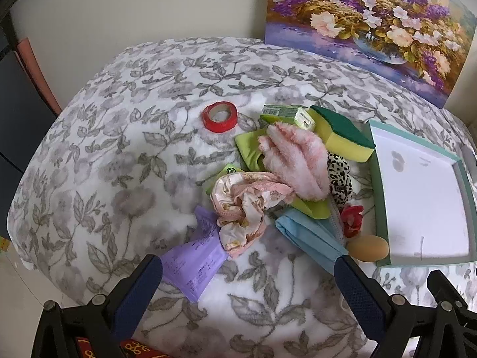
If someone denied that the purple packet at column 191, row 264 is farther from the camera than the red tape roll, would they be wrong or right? right
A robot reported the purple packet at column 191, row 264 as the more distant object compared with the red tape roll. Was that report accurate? no
